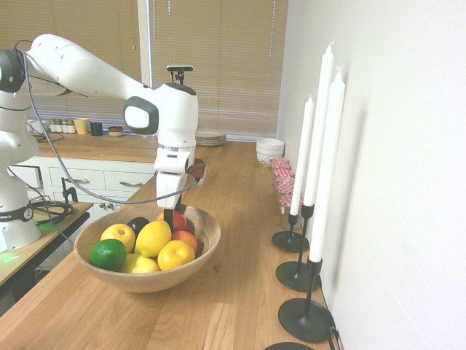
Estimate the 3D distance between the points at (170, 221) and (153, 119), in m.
0.234
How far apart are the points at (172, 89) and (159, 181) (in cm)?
19.5
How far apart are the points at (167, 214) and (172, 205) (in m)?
0.060
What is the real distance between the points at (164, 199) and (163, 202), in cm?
0.7
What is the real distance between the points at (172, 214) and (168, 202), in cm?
6.5
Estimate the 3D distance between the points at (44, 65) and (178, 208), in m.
0.480
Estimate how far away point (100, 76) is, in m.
0.712
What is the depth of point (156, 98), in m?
0.615
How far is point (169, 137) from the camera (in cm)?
62.0
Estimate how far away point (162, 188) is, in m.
0.593
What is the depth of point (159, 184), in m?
0.592
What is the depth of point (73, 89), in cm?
70.7
